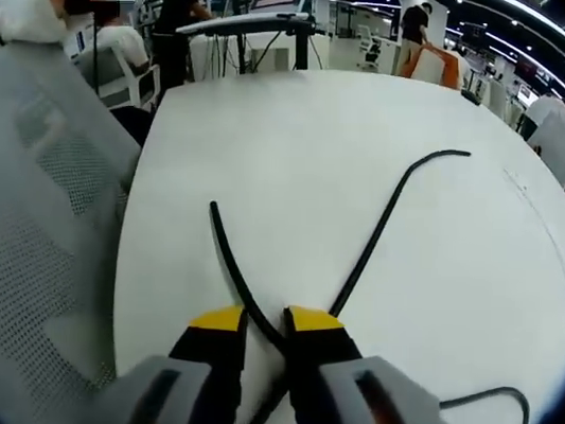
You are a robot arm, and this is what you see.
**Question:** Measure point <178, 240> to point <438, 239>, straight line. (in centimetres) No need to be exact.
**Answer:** Approximately 21 centimetres

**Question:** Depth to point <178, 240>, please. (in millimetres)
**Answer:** Approximately 156 millimetres

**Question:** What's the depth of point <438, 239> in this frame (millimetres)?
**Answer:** Approximately 159 millimetres

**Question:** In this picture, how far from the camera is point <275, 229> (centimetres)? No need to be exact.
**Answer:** Approximately 16 centimetres

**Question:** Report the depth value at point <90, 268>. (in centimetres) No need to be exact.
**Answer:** Approximately 14 centimetres

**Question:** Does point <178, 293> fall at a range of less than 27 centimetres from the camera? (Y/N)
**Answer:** Y

